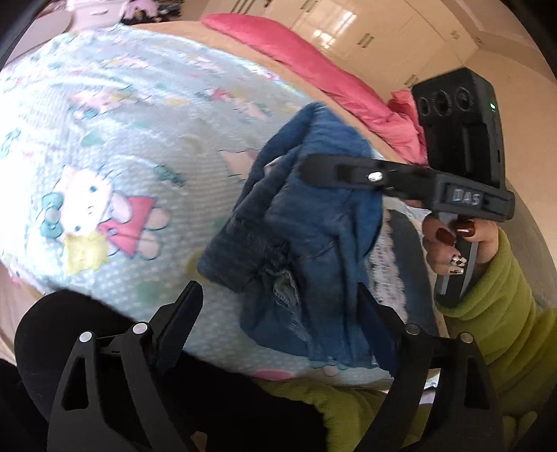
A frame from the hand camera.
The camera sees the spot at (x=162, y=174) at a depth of 159mm.
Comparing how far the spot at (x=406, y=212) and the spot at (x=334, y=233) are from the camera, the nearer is the spot at (x=334, y=233).
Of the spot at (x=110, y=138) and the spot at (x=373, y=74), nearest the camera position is the spot at (x=110, y=138).
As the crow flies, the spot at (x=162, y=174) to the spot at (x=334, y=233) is 145mm.
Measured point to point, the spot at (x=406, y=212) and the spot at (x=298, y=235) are 456mm apart.
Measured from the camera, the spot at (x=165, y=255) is 133mm away.
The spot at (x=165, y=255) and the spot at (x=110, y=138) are 130mm apart.
